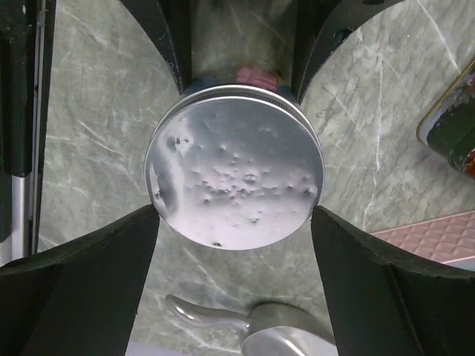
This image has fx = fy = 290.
Am I, at my fingertips, closer than 110 mm to the pink quilted tray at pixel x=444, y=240? (Y/N) N
Give the along-axis distance from the fingertip plane to the round silver lid. I need it in mm. Reply in plain English. About 5 mm.
